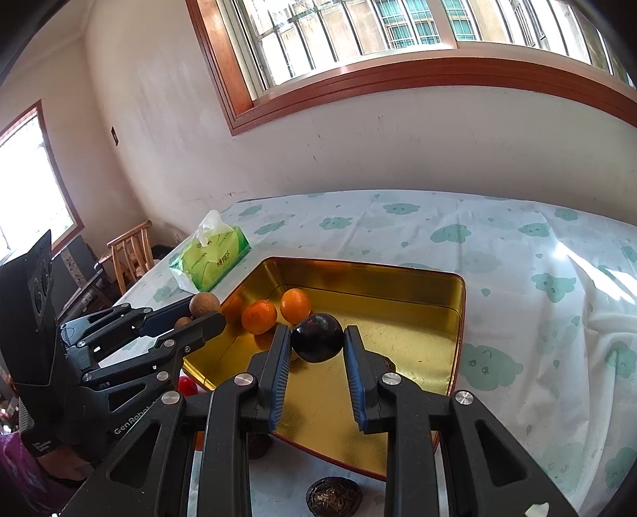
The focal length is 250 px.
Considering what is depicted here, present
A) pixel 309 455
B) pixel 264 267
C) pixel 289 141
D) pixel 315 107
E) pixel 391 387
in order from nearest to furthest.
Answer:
pixel 391 387
pixel 309 455
pixel 264 267
pixel 315 107
pixel 289 141

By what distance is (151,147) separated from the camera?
1.21 meters

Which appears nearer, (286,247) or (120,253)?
(286,247)

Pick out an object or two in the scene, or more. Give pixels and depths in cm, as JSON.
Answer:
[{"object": "smooth dark purple fruit", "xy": [317, 338], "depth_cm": 11.1}, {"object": "wooden chair", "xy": [131, 255], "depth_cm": 108.2}]

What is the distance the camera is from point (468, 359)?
0.580 ft

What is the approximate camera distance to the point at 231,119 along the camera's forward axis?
0.73 meters

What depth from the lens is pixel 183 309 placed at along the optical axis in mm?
166

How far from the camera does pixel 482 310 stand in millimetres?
209

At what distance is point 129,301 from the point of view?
0.45 metres

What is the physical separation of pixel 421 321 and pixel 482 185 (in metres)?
0.44

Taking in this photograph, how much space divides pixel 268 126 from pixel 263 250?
0.50 meters

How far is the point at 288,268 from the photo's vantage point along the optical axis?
305mm

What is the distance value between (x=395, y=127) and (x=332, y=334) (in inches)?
22.15

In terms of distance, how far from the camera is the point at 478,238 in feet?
0.97

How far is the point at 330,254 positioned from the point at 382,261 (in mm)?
83

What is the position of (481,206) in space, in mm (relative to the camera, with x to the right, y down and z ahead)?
(293, -114, 354)

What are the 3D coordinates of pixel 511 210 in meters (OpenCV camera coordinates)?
(0.339, -0.104, 0.319)

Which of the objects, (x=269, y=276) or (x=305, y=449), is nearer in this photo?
(x=305, y=449)
